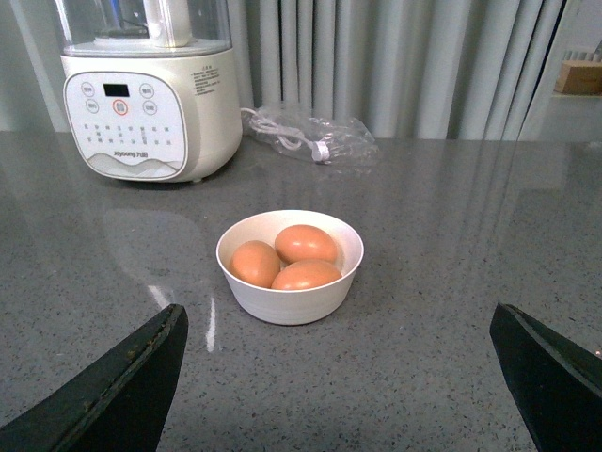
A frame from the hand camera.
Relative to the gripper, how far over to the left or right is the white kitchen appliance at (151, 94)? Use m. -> left by 0.180
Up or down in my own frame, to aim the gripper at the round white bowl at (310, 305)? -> down
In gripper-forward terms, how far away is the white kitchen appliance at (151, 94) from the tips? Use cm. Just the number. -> 36.9
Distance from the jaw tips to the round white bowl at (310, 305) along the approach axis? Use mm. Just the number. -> 131
